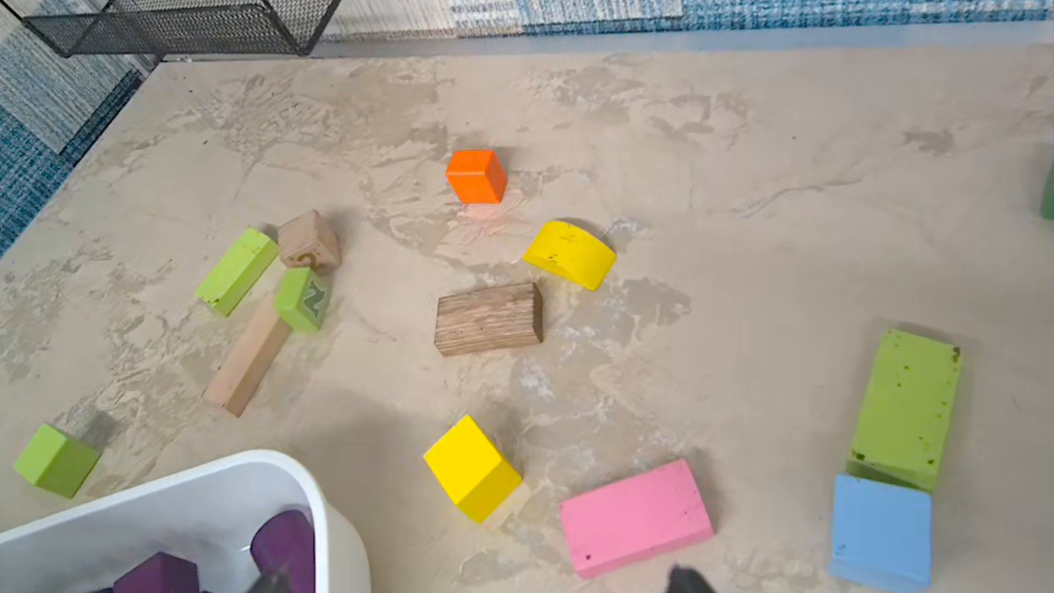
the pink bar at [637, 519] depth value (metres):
0.278
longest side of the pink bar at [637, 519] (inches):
2.4
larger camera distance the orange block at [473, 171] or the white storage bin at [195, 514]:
orange block
